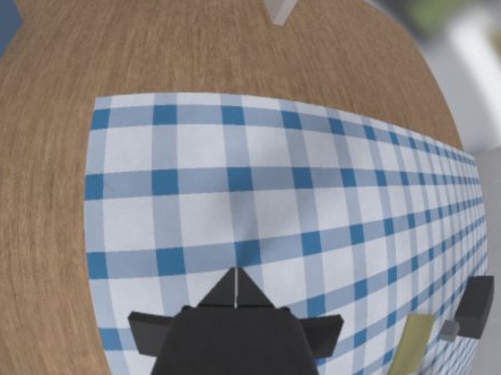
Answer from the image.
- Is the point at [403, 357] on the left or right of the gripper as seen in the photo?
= right
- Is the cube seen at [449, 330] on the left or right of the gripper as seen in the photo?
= right
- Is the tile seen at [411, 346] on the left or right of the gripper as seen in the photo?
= right
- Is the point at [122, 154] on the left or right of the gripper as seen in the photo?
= left
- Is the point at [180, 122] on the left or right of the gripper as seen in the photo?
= left
